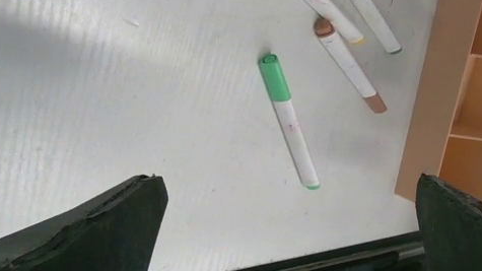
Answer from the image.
[request] After turning this image 90 degrees to the right, is the brown marker near (331, 41) in the bottom or top half?
[reply] Bottom.
[request] If a marble started at the brown marker near (331, 41) and rolled straight toward the right edge of the photo, would it cross the photo's centre line?
[reply] No.
